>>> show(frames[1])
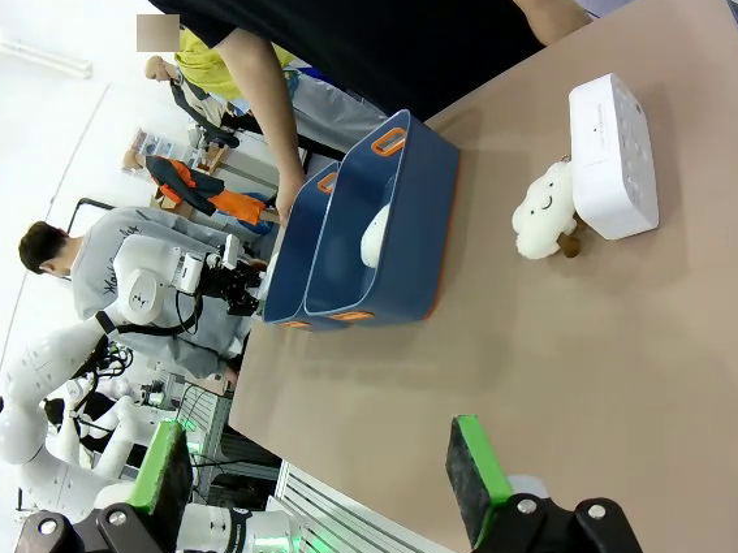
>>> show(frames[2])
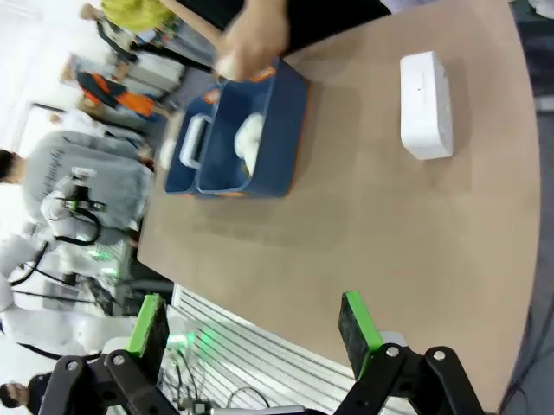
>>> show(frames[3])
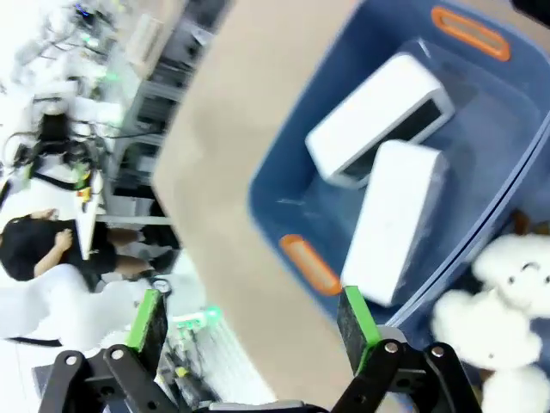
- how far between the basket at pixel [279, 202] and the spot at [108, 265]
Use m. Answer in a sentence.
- It comes to 2.18m.
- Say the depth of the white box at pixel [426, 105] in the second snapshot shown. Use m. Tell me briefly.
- Roughly 0.32m.
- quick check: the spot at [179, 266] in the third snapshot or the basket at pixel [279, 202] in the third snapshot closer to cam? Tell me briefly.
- the basket at pixel [279, 202] in the third snapshot
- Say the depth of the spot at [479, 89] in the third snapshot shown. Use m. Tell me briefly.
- Looks like 0.25m.
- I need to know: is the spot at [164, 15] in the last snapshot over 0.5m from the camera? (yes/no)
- Yes
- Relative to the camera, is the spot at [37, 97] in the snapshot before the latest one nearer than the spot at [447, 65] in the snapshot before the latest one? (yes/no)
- No
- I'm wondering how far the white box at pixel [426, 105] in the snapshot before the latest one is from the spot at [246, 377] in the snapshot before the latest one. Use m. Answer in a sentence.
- It's about 0.77m.
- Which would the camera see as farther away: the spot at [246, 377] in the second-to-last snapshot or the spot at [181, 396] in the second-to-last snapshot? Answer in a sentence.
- I think the spot at [181, 396] in the second-to-last snapshot.
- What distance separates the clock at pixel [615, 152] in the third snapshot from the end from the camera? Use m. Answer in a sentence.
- It's about 0.32m away.
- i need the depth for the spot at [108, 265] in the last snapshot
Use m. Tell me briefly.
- 2.09m.
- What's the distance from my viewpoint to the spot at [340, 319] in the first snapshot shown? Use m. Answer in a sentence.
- It's about 0.64m away.
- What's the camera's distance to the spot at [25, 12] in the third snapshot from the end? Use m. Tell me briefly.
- Depth: 2.96m.
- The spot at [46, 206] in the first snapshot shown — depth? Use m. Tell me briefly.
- Roughly 3.74m.
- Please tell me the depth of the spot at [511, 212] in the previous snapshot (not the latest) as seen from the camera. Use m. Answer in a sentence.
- I'd say 0.29m.
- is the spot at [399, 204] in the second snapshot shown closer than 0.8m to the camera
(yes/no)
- Yes
